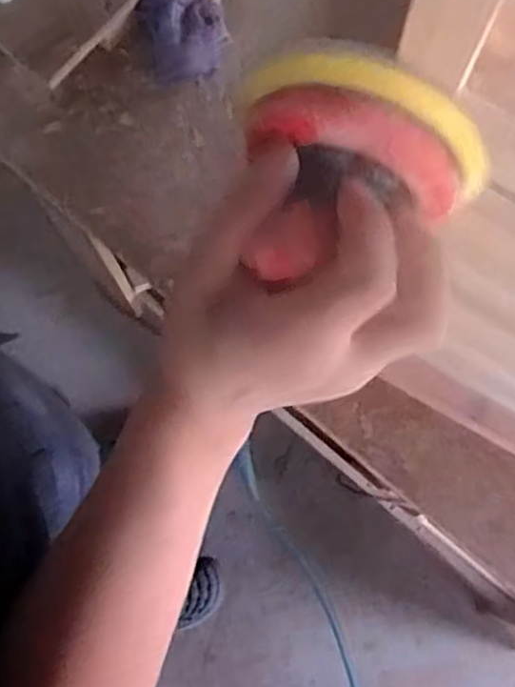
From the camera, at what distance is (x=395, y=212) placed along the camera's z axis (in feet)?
1.035

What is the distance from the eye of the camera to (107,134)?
2.724 feet

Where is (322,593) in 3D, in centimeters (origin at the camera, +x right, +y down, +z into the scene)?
(12.6, 48.7, 137.7)

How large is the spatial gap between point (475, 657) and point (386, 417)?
79.7 centimetres

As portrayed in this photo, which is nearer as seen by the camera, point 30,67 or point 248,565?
point 30,67

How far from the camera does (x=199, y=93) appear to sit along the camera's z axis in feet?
2.664

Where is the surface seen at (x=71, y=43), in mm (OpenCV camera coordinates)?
(-204, -329, 813)

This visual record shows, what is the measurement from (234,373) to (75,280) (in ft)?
3.983

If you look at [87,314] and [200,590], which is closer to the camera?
[200,590]

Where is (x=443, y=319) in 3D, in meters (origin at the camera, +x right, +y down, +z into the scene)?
(0.076, -0.009, 0.296)

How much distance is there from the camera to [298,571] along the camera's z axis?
4.603 ft

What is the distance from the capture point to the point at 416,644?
4.358 ft

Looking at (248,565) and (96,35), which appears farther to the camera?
(248,565)

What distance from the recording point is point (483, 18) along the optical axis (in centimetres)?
25.4

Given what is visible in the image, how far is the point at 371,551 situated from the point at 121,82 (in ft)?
3.189

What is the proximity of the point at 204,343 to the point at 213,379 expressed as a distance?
0.058ft

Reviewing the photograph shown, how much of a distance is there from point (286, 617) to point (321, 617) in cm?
6.9

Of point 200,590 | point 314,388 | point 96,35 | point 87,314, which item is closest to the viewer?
point 314,388

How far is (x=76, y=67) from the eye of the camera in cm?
85.0

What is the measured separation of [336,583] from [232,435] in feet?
3.669

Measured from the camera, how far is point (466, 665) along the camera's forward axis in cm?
131.1

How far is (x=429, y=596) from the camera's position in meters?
1.336

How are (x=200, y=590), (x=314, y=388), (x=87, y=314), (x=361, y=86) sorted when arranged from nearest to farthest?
(x=361, y=86) → (x=314, y=388) → (x=200, y=590) → (x=87, y=314)
